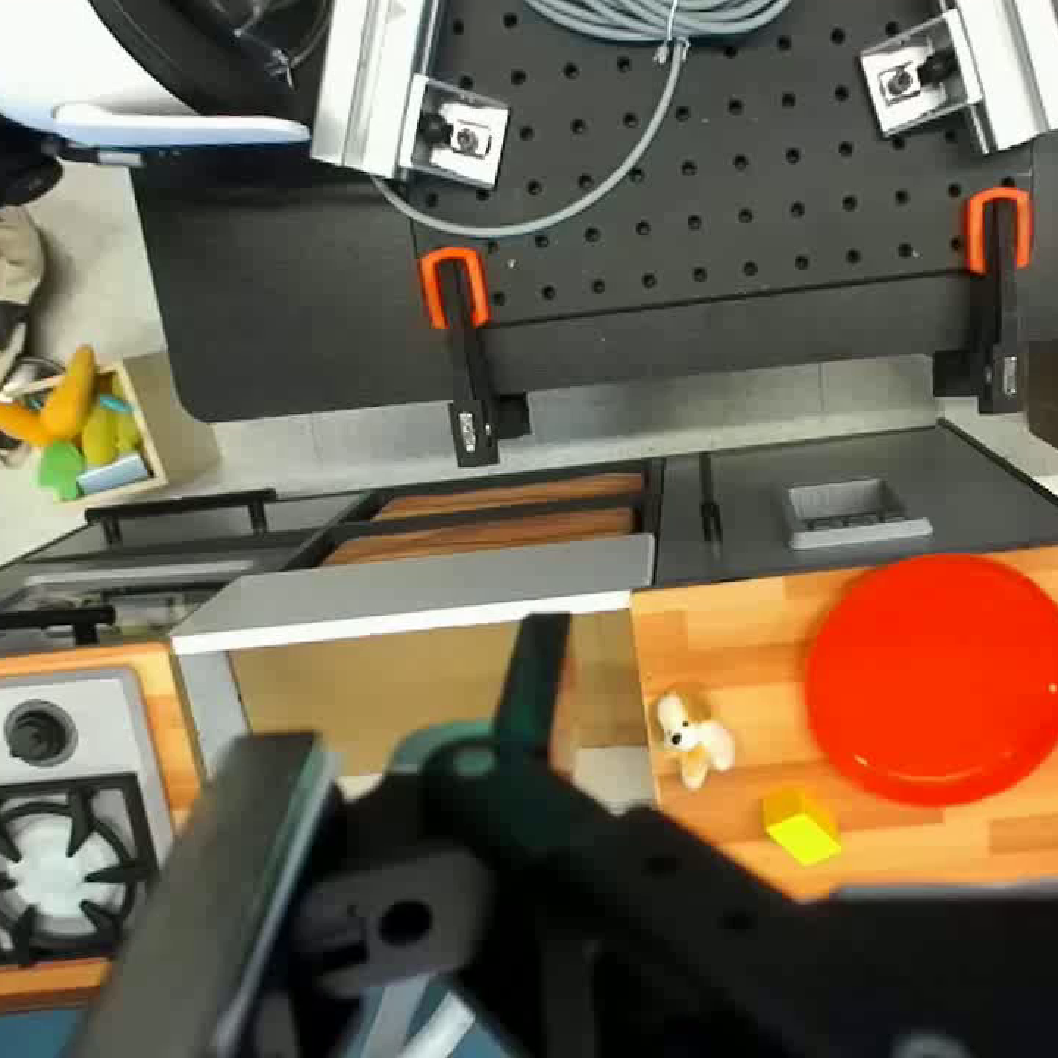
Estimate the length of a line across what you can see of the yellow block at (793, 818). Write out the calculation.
Real size: about 5.9 cm
Opposite edges: (767, 795), (834, 854)
Apparent size = sqrt((834 - 767)^2 + (854 - 795)^2) = 89 px
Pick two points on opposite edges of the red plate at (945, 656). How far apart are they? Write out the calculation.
Real size: about 17.5 cm
Opposite edges: (942, 556), (942, 804)
Apparent size = 804 - 556 = 248 px
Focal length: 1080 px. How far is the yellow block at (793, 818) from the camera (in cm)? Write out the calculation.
Depth = focal length * real size / apparent size = 1080 * 5.9 / 89 = 71.6 cm
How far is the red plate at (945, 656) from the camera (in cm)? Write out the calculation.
Depth = focal length * real size / apparent size = 1080 * 17.5 / 248 = 76.2 cm
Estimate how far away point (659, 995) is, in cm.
8.3
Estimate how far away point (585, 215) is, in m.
0.57
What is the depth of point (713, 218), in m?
0.57
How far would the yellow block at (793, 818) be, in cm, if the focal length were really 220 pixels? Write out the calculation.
Depth = focal length * real size / apparent size = 220 * 5.9 / 89 = 14.6 cm
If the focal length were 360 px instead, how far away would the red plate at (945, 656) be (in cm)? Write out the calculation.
Depth = focal length * real size / apparent size = 360 * 17.5 / 248 = 25.4 cm
